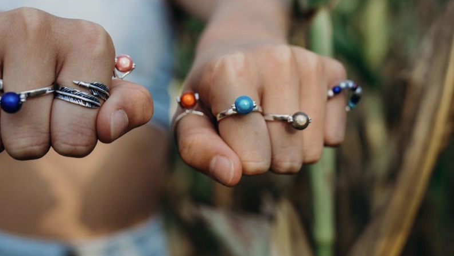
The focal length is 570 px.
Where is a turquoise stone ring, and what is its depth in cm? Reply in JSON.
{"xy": [240, 107], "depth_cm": 24.1}
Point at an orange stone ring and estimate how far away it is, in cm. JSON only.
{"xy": [187, 107], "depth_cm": 26.8}
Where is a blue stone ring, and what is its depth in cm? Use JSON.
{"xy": [20, 98], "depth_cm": 21.6}
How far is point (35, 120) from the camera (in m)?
0.223
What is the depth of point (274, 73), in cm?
25.5
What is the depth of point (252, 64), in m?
0.254
